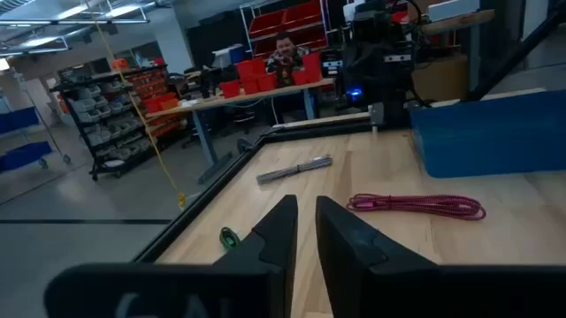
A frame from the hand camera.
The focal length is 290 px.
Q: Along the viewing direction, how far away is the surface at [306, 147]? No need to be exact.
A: 74 cm
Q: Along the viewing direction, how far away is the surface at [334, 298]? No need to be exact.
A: 8 cm
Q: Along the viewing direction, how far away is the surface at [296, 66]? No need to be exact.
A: 229 cm
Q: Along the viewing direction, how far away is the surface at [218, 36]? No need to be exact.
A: 473 cm
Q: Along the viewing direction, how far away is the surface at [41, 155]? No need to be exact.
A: 466 cm
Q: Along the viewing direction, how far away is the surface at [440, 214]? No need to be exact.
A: 39 cm
